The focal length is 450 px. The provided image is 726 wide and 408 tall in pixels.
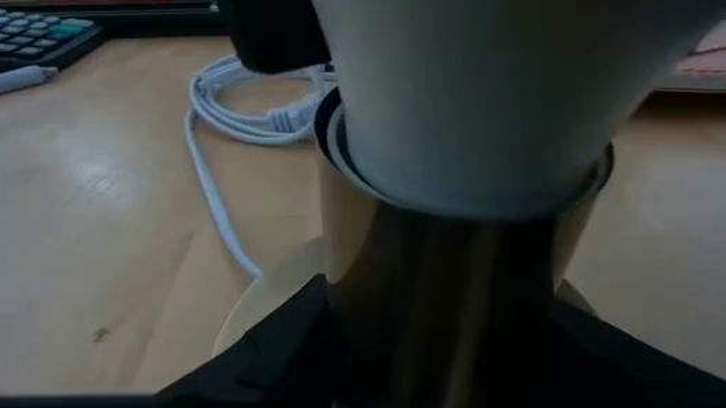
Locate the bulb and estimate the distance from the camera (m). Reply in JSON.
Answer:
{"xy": [488, 78], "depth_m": 0.048}

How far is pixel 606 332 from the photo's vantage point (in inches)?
2.92

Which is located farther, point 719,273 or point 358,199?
point 719,273

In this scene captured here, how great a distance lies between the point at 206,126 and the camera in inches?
10.74

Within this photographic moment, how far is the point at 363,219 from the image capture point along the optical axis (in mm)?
63

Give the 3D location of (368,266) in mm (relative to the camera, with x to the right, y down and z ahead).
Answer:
(1, 9, 67)

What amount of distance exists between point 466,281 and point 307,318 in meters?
0.032

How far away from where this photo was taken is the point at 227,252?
186mm

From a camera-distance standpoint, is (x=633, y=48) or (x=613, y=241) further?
(x=613, y=241)

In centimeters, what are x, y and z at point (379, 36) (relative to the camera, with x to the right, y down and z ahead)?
(0.2, -1.9, 5.1)

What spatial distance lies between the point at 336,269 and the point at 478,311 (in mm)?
24

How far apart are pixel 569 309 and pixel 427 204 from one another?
44 mm

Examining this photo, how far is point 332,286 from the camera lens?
8.0 centimetres

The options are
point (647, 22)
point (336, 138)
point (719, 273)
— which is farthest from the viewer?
point (719, 273)

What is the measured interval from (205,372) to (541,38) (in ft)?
0.195

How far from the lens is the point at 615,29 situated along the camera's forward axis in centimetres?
4.4

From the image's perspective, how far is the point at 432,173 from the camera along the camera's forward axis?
0.057 metres

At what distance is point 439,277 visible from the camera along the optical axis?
0.208ft
